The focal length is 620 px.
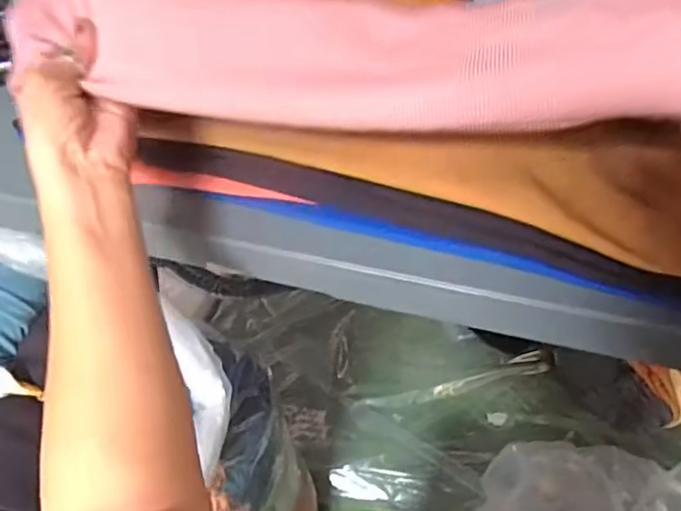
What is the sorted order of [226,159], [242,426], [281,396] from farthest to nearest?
[281,396], [242,426], [226,159]

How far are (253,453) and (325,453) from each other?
18.46 inches

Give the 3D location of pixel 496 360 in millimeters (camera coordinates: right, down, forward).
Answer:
(299, 204, 1164)

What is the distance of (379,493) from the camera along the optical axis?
1.021 meters

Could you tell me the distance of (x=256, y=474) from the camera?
66.2 cm

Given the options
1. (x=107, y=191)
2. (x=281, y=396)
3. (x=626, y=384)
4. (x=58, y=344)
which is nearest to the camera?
(x=58, y=344)

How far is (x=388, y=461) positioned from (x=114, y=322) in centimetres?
82.2

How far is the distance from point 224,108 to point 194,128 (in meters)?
0.075

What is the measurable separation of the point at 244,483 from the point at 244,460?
0.025 meters

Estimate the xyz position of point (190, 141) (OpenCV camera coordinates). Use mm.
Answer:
(-114, -85, 481)

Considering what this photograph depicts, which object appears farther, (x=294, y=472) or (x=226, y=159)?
(x=294, y=472)

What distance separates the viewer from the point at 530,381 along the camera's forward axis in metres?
1.070

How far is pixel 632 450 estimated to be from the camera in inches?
39.24

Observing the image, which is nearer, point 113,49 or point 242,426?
point 113,49

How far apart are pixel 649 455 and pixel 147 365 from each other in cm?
92.3

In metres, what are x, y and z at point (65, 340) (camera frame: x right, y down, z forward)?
(-0.151, 0.047, 0.338)

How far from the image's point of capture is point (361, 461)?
3.456 ft

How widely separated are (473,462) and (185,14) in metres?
0.844

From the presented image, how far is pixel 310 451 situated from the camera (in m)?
1.094

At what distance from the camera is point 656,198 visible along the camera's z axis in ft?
1.449

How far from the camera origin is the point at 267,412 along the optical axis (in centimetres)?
67.7

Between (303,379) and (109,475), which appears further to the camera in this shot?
(303,379)

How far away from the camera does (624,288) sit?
1.310 feet
